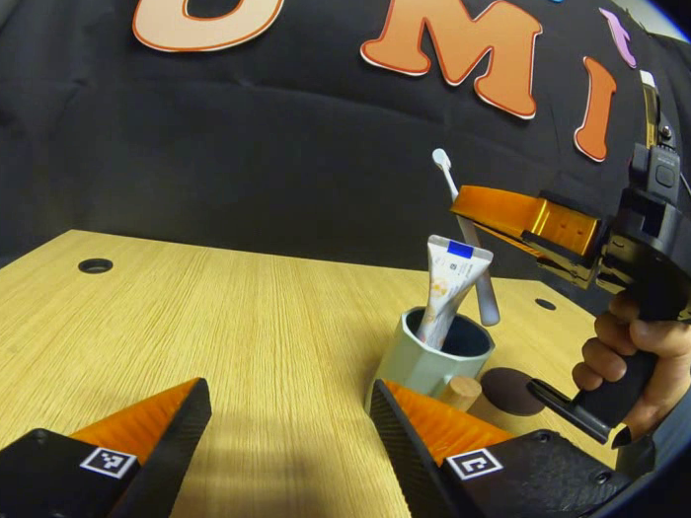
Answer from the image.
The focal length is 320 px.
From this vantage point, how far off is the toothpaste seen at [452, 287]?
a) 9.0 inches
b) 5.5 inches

a) 9.0 inches

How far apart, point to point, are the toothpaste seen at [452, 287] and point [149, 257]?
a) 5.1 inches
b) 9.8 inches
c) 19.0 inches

c) 19.0 inches

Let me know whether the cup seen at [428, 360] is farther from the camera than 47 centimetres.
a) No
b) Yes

a) No

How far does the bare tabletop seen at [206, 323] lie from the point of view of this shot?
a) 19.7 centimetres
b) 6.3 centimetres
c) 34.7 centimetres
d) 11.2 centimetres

c) 34.7 centimetres

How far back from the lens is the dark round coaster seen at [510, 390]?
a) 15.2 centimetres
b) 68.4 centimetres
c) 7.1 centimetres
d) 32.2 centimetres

d) 32.2 centimetres

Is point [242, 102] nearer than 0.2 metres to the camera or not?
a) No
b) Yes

a) No

